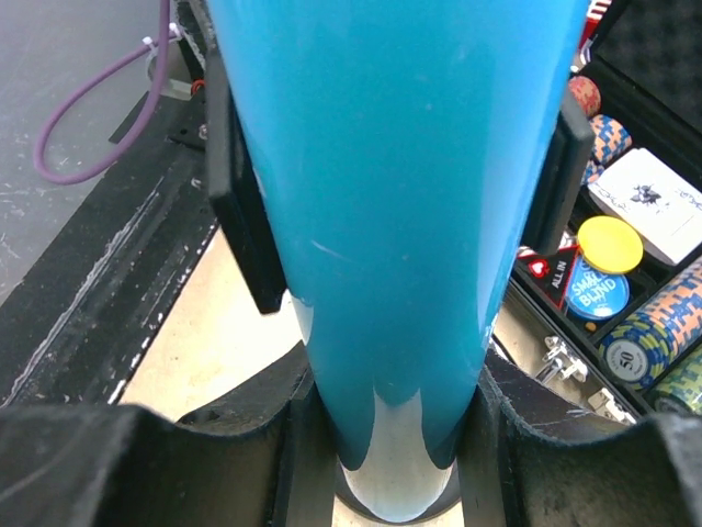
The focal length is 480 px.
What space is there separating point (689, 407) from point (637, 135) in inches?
9.36

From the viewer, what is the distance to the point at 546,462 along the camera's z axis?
0.173ft

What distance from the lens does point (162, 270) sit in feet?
1.25

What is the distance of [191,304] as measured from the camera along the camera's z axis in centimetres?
36.8

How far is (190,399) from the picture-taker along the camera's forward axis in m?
0.33

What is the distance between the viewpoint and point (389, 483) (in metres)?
0.11

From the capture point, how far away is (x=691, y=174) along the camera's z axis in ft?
1.21

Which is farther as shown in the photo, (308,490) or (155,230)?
(155,230)

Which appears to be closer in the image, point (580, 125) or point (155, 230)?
point (580, 125)

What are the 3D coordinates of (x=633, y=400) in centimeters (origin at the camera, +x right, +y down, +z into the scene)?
(17.4, 8.4, 27.4)

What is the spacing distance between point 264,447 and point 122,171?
41.5cm

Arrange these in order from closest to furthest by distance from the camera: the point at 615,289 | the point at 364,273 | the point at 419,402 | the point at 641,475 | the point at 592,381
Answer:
the point at 641,475, the point at 364,273, the point at 419,402, the point at 592,381, the point at 615,289

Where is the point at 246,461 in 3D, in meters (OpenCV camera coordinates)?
(-0.012, 0.023, 0.057)

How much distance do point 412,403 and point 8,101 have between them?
21.00 inches

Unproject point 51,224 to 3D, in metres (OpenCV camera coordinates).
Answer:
(-0.235, -0.031, 0.401)

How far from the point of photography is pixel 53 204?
16.15 inches

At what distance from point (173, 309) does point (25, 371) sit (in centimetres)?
10.0

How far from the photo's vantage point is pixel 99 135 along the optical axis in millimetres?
445

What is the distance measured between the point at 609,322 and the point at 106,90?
0.48 meters

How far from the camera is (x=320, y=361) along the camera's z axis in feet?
0.27

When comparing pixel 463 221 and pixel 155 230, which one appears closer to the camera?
pixel 463 221

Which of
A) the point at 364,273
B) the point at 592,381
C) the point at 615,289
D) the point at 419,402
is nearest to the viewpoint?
the point at 364,273

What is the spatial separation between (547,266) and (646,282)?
7.5 cm
